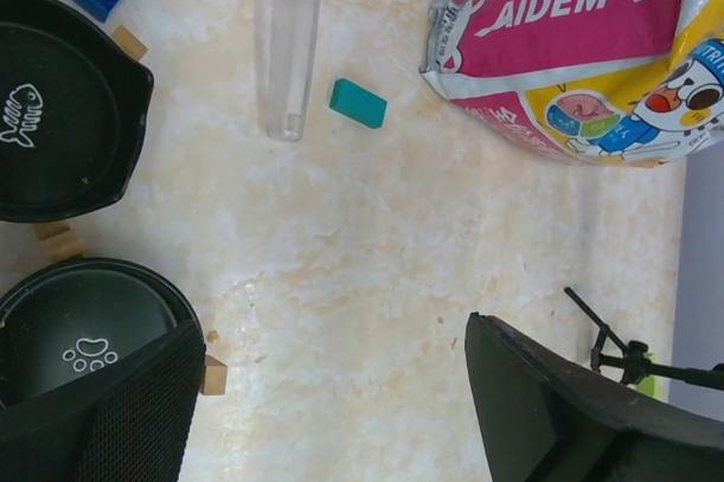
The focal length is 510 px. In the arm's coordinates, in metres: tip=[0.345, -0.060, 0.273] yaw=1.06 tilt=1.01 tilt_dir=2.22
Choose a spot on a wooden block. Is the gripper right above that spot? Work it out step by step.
Wooden block: at (218, 368)
Where the gripper would land: (155, 297)
Gap right in the image ≈ 0.039 m
Gap up in the image ≈ -0.049 m
Image right, in the arm's axes = (cos(yaw), sin(yaw)) = (cos(1.06), sin(1.06)) = (0.489, 0.872)
Image up, in the arm's axes = (-sin(yaw), cos(yaw)) = (-0.872, 0.489)
Move = gap right × image right + gap up × image up = 0.039 × (0.489, 0.872) + (-0.049) × (-0.872, 0.489) = (0.062, 0.010) m
New position = tip + move = (0.345, -0.060) + (0.062, 0.010) = (0.407, -0.050) m
Length of the move = √(0.062² + 0.010²) = 0.063 m
Lined up (within 0.02 m)? 0.063 ≥ 0.02, so no
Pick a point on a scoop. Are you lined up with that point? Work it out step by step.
Scoop: at (292, 98)
Where the gripper would land: (155, 297)
Gap right in the image ≈ 0.112 m
Gap up in the image ≈ 0.160 m
Image right, in the arm's axes = (cos(yaw), sin(yaw)) = (cos(1.06), sin(1.06)) = (0.489, 0.872)
Image up, in the arm's axes = (-sin(yaw), cos(yaw)) = (-0.872, 0.489)
Move = gap right × image right + gap up × image up = 0.112 × (0.489, 0.872) + 0.160 × (-0.872, 0.489) = (-0.085, 0.176) m
New position = tip + move = (0.345, -0.060) + (-0.085, 0.176) = (0.260, 0.116) m
Length of the move = √((-0.085)² + 0.176²) = 0.195 m
Lined up (within 0.02 m)? 0.195 ≥ 0.02, so no
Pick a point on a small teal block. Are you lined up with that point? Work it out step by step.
Small teal block: at (354, 102)
Where the gripper would land: (155, 297)
Gap right in the image ≈ 0.166 m
Gap up in the image ≈ 0.164 m
Image right, in the arm's axes = (cos(yaw), sin(yaw)) = (cos(1.06), sin(1.06)) = (0.489, 0.872)
Image up, in the arm's axes = (-sin(yaw), cos(yaw)) = (-0.872, 0.489)
Move = gap right × image right + gap up × image up = 0.166 × (0.489, 0.872) + 0.164 × (-0.872, 0.489) = (-0.062, 0.225) m
New position = tip + move = (0.345, -0.060) + (-0.062, 0.225) = (0.283, 0.165) m
Length of the move = √((-0.062)² + 0.225²) = 0.233 m
Lined up (within 0.02 m)? 0.233 ≥ 0.02, so no
